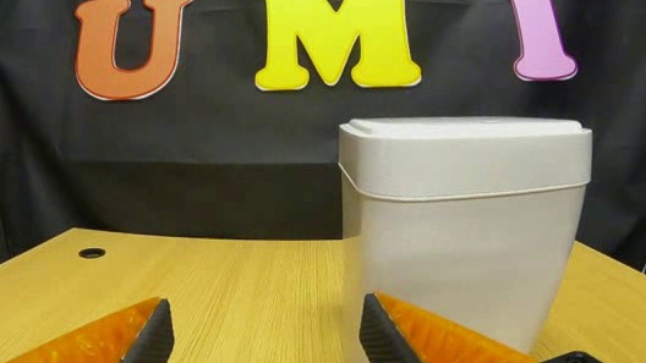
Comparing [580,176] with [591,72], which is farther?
[591,72]

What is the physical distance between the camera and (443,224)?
0.240 m

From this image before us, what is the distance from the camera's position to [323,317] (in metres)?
0.467

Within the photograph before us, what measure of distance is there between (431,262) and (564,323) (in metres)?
0.319

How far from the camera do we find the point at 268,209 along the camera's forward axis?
0.761m

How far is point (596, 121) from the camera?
0.734 m

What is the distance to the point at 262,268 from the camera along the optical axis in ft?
2.045

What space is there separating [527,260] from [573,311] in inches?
11.29

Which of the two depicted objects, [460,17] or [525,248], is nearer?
[525,248]

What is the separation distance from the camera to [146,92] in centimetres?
72.3

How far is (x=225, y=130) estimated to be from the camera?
740 mm

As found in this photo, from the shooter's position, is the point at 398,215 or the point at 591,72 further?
the point at 591,72

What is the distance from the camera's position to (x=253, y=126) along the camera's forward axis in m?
0.742

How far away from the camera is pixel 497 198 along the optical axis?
9.40 inches

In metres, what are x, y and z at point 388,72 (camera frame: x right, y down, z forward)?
(0.134, -0.240, 0.738)

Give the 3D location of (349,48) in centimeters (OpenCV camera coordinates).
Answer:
(5.8, -29.7, 73.3)

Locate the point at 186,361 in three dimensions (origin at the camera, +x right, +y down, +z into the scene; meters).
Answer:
(-0.133, 0.218, 0.352)

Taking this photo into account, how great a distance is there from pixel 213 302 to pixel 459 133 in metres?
0.413

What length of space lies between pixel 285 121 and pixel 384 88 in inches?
8.28

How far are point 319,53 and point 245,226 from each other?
42.0 cm

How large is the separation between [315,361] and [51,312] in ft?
1.114
